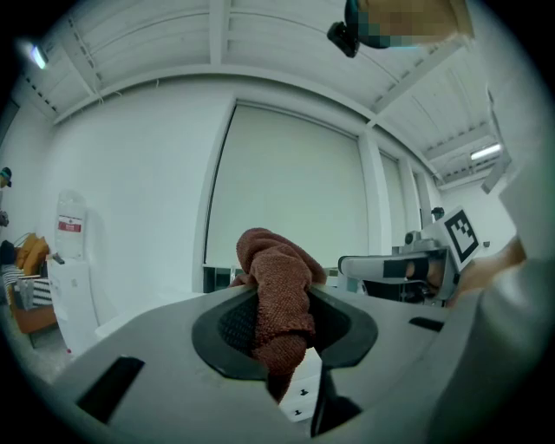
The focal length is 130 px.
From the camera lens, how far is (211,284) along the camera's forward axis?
3.008 ft

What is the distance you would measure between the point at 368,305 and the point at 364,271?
0.071 metres

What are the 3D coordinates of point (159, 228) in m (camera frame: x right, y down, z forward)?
(-0.733, 0.044, 0.644)

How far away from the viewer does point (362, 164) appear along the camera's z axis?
1.384 metres

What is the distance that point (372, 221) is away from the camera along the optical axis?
4.132 feet

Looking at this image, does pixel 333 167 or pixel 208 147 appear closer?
pixel 208 147

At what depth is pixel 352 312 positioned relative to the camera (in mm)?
58

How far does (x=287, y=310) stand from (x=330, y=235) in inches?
46.05

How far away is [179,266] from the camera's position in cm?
64.8

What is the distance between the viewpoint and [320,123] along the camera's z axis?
4.206ft

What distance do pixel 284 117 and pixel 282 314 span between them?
1.624 m

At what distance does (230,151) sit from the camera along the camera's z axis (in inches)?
39.41

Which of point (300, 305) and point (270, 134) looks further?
point (270, 134)

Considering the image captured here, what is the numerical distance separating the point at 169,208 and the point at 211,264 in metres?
0.470

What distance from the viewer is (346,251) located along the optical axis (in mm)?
1169

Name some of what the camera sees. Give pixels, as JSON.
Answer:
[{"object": "cloth", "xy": [279, 290]}]

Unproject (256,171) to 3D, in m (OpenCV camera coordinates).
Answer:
(-0.188, -0.415, 1.036)

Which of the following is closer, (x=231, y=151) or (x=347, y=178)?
(x=231, y=151)
